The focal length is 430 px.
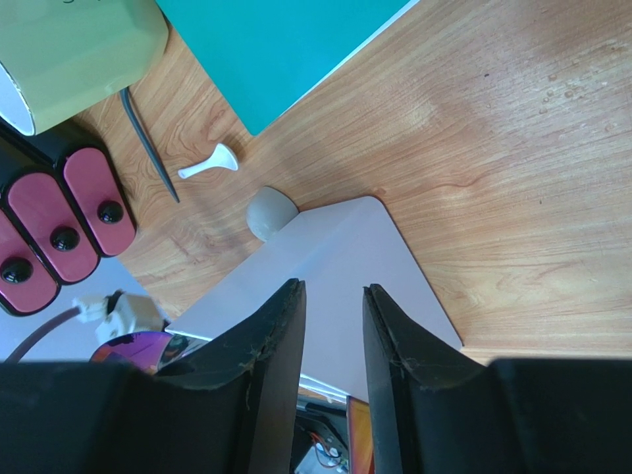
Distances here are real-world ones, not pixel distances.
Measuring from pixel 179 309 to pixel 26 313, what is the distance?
26.1 centimetres

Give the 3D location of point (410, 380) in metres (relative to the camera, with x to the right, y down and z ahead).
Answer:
(0.014, 0.021, 0.061)

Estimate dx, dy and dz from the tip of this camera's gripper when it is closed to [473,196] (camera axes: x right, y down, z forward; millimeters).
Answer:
(82, -39, 81)

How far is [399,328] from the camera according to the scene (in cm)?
9.5

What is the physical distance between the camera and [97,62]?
0.26 m

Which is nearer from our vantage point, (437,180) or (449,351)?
(449,351)

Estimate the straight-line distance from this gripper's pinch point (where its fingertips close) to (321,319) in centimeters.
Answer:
8.9

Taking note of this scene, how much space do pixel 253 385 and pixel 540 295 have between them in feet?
0.75

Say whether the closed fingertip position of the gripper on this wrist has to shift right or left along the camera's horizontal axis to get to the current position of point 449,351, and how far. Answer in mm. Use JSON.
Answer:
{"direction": "right", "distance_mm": 21}

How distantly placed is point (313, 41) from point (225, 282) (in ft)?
0.52

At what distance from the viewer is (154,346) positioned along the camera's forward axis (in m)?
0.29

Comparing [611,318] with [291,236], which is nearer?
[611,318]

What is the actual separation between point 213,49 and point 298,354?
208 millimetres

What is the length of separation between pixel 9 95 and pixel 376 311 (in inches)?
11.80

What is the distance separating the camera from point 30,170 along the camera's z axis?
1.495 ft

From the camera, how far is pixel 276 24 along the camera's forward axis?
8.43 inches

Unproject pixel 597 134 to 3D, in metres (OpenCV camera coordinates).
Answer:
(0.119, -0.043, 0.172)

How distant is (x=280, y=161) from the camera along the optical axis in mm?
319

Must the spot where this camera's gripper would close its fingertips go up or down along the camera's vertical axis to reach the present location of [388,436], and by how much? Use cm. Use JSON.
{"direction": "down", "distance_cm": 1.7}

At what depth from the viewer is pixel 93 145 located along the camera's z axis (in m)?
0.49

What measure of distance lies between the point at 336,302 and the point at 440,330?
0.10 m

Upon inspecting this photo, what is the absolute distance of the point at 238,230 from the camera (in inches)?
17.06

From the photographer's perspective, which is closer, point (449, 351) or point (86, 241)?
point (449, 351)

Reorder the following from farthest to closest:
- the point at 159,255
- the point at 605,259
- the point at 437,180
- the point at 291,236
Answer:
the point at 159,255
the point at 291,236
the point at 437,180
the point at 605,259

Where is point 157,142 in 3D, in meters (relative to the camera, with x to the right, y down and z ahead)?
(-0.156, -0.093, 0.424)

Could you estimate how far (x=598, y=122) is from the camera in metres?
0.17

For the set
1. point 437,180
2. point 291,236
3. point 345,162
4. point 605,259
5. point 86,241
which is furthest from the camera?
point 86,241
